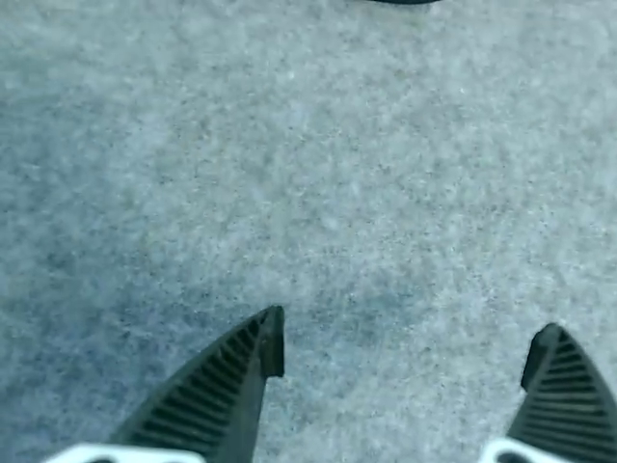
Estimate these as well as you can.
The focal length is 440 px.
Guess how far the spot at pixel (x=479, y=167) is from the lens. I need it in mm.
187 millimeters.
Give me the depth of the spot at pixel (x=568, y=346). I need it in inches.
3.9 inches.
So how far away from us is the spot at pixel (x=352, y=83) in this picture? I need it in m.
0.193 meters.
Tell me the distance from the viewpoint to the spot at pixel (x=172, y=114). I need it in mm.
180 millimeters.
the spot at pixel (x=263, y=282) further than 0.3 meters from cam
No.
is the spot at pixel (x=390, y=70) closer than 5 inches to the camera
No.
